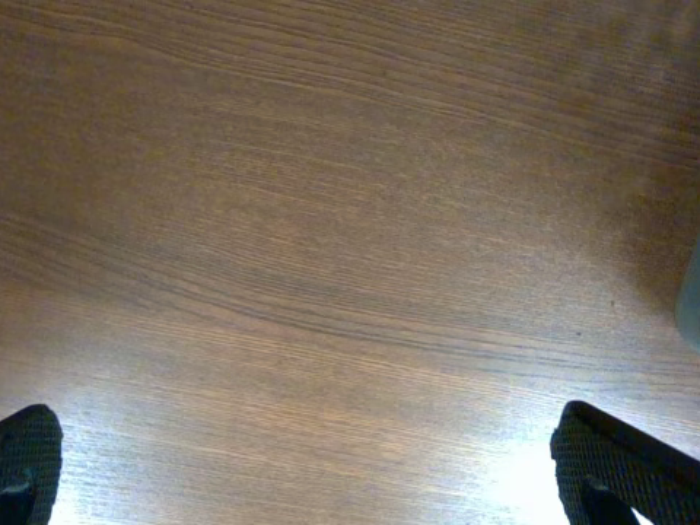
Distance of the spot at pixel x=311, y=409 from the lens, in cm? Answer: 34.9 centimeters, roughly.
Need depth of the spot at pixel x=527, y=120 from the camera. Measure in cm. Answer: Roughly 32.4 centimeters.
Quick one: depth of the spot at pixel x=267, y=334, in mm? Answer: Roughly 338 millimeters from the viewpoint.
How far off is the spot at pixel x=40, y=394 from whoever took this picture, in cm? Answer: Maybe 33.7 centimeters.
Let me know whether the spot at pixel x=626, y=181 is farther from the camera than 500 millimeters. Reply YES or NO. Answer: NO
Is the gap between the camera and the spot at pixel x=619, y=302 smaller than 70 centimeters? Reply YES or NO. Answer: YES
